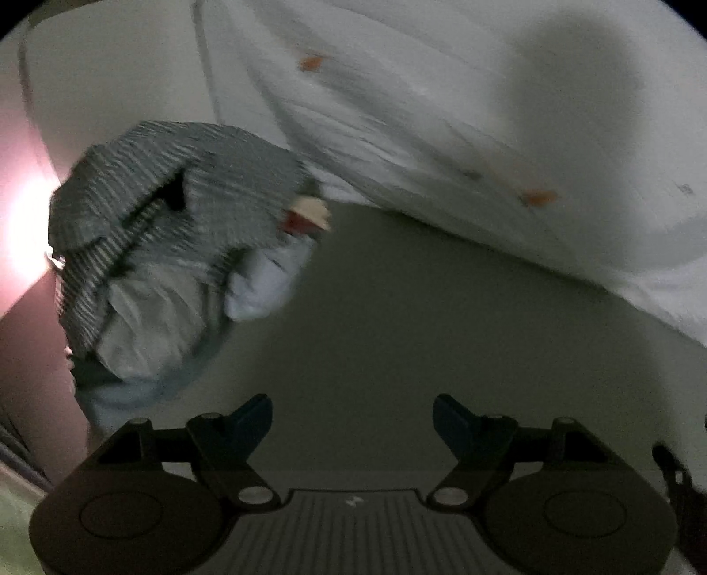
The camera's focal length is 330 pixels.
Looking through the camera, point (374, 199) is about 634 millimeters away.
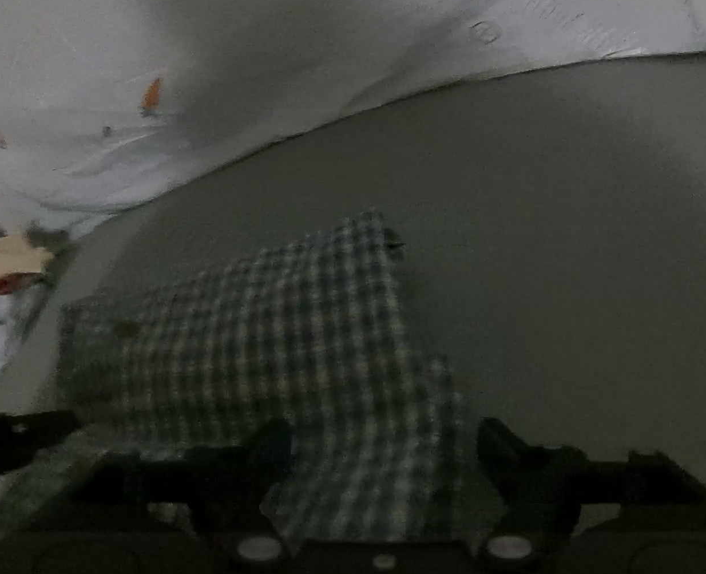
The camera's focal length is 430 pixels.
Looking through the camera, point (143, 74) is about 493 millimeters away.
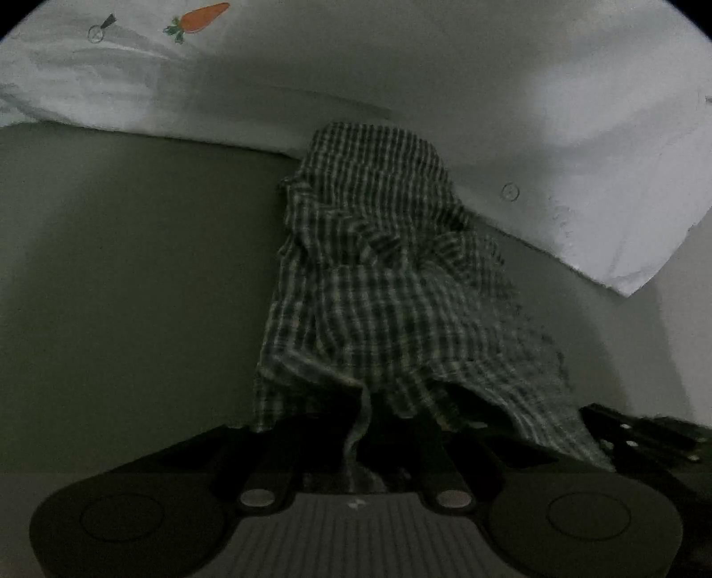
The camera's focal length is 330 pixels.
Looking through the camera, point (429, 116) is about 307 millimeters away.
